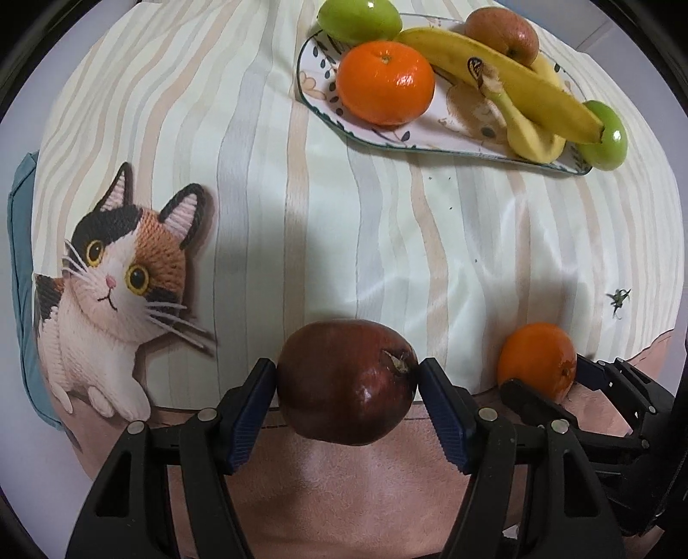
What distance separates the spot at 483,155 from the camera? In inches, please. The spot at 483,155 sits about 5.3 inches away.
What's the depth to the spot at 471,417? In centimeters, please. The depth is 7.1 centimeters.
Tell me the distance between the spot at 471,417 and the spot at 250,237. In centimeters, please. Estimated: 11.2 centimeters.
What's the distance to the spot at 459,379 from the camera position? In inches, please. 5.2 inches from the camera.
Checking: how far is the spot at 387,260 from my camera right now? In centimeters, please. The camera is 12.4 centimeters from the spot at 387,260.
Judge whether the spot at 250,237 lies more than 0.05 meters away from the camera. yes
